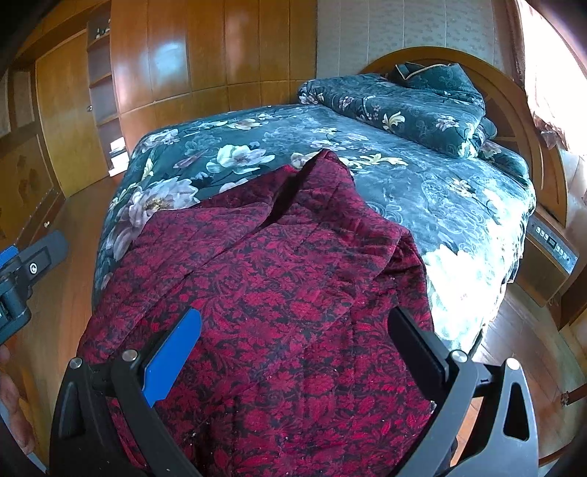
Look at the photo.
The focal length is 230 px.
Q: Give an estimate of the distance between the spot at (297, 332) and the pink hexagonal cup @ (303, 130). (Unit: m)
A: Not visible
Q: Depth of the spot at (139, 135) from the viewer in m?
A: 1.542 m
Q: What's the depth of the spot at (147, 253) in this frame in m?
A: 0.245 m
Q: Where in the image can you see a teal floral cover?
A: (422, 184)
